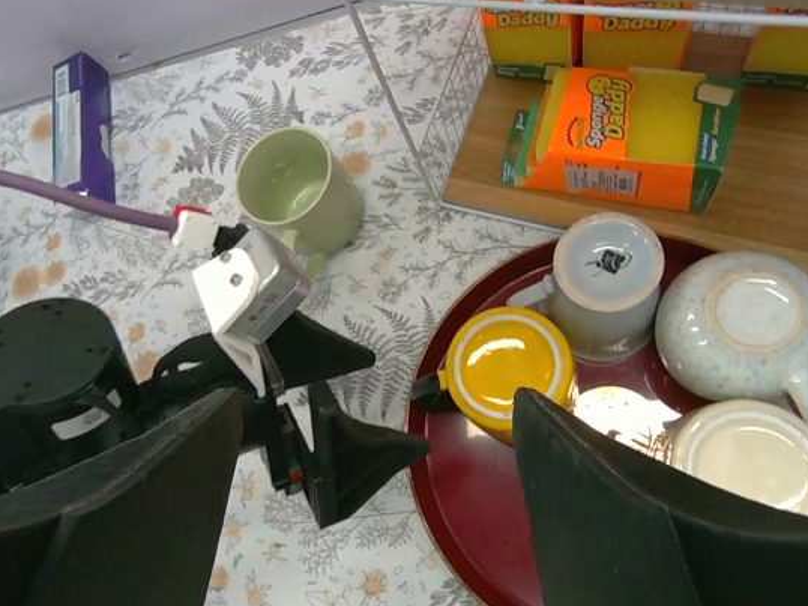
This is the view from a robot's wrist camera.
Q1. Comparing the red tray at column 467, row 481 with the pale green ceramic mug at column 295, row 188, which one lies closer to the fingertips of the gripper?
A1. red tray

Q2. Please indicate whether the yellow mug at column 508, row 349 is to the right or left of the gripper jaws in the image.
A2. right

Q3. vertically in the picture, does the yellow mug at column 508, row 349 go down or up to reach the red tray at column 467, row 481?
A3. down

